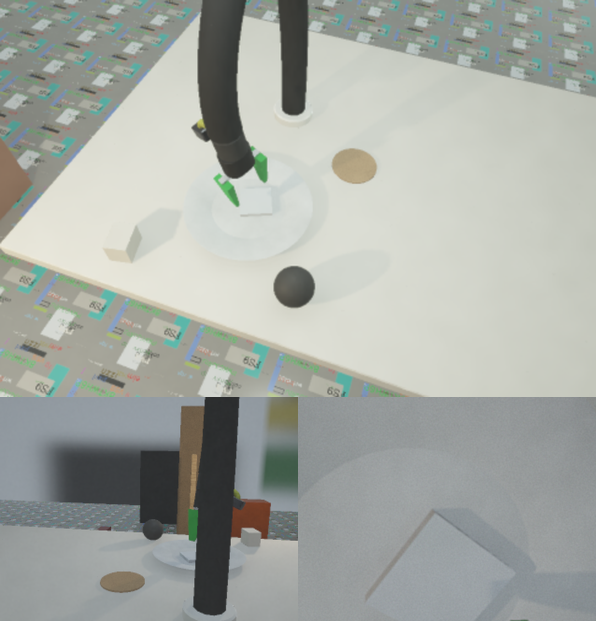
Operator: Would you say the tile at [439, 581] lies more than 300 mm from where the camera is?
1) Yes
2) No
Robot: 2) No
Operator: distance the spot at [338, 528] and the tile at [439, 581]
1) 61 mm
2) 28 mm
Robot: 1) 61 mm
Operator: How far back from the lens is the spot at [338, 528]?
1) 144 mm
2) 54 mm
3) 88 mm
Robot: 1) 144 mm
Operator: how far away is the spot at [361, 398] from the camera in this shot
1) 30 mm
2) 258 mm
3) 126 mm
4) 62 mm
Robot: 3) 126 mm
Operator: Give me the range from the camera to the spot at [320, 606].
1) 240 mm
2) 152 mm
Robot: 2) 152 mm
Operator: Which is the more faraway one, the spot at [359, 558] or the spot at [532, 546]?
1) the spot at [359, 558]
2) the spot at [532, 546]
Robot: 2) the spot at [532, 546]
